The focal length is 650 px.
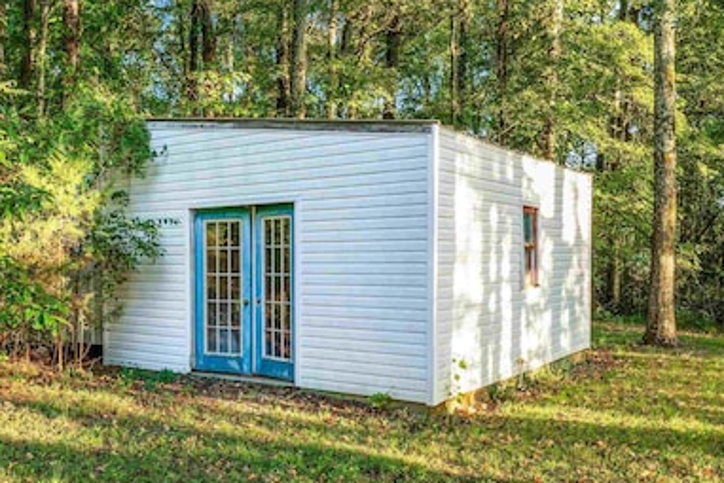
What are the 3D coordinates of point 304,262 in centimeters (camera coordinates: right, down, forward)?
(-64, 23, 702)

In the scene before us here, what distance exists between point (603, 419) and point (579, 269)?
4567 mm

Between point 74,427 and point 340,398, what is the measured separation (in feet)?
8.62

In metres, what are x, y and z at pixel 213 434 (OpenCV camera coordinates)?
(-1.28, 1.66, 5.46)

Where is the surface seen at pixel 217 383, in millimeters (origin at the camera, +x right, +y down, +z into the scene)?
(-1702, 1662, 7462)

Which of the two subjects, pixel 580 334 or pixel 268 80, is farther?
pixel 268 80

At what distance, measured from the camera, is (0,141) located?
628 centimetres

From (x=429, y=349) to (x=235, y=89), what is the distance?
394 inches

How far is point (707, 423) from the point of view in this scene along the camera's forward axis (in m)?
6.42

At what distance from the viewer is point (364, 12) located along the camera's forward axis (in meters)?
14.0

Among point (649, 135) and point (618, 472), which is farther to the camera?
point (649, 135)

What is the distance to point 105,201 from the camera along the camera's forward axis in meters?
8.02

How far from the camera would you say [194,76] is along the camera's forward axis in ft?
40.2

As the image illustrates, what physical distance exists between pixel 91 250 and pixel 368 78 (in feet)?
25.6

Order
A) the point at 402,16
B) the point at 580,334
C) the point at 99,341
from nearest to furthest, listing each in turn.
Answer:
the point at 99,341 < the point at 580,334 < the point at 402,16

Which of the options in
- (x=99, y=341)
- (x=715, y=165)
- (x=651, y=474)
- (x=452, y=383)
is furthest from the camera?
(x=715, y=165)

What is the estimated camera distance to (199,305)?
7873 millimetres

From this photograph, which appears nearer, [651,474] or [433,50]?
[651,474]

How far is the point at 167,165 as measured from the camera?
804 centimetres

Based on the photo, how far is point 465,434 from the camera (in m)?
5.81

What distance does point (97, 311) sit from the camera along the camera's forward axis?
8.39 m

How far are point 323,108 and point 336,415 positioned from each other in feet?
28.0

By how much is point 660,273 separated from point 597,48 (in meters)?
5.25
